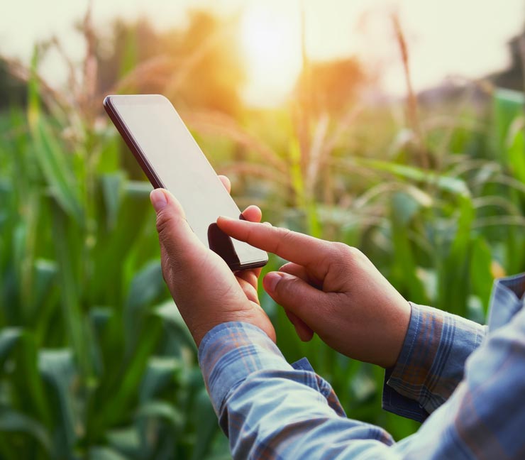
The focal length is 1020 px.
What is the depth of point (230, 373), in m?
0.519
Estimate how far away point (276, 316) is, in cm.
95.9
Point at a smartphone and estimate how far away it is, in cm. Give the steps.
Pixel: (180, 171)
Edge pixels: (125, 96), (252, 267)
Size in the image = sqrt((252 - 125)**2 + (267 - 96)**2) = 213 px
True size ~ 14.0 cm
Depth = focal length * true size / size in the image = 1020 * 14.0 / 213 = 67.0 cm
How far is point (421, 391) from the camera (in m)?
0.613
